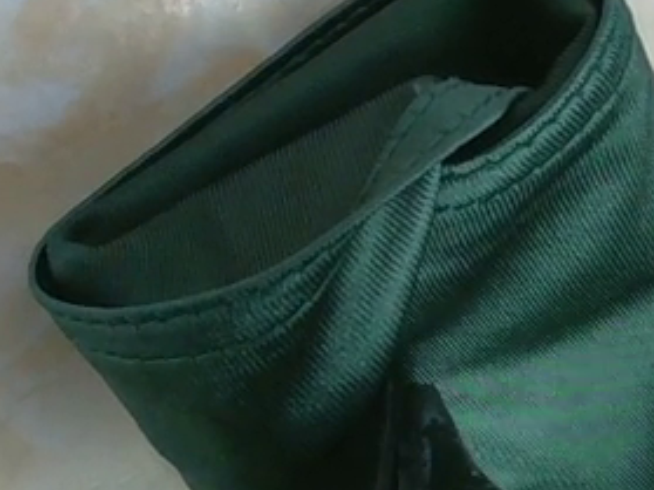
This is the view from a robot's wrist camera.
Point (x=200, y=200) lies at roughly 12 centimeters from the camera.
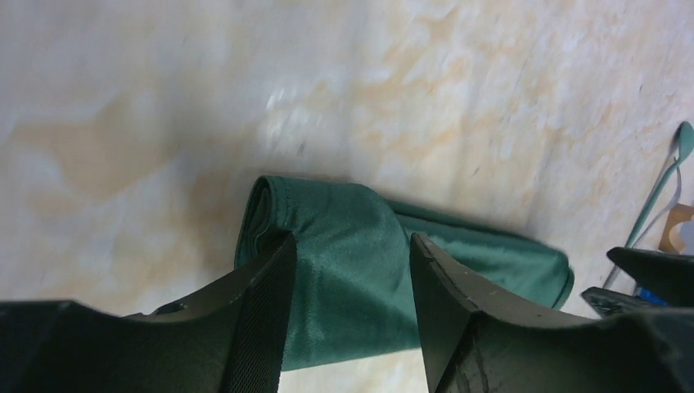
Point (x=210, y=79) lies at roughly 12 centimeters from the camera.
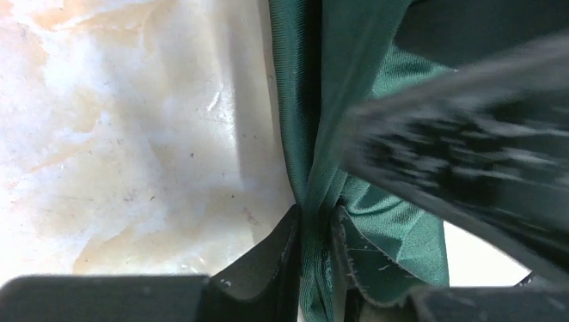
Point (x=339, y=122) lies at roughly 13 centimeters from the camera.
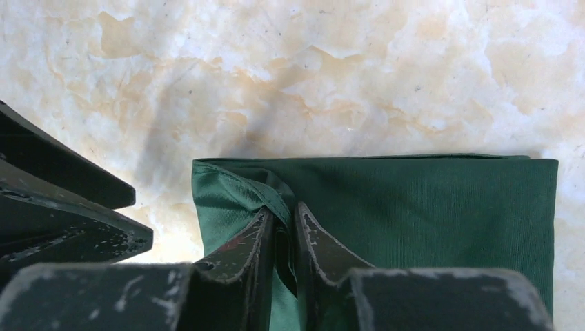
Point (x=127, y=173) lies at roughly 20 centimeters from the camera.
